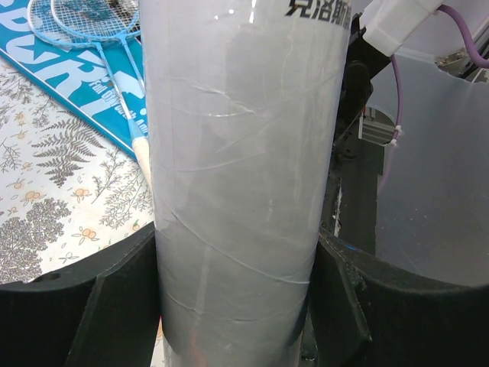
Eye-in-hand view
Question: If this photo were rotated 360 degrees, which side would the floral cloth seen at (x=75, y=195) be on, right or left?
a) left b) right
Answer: a

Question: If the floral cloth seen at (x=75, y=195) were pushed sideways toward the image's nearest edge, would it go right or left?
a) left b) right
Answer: a

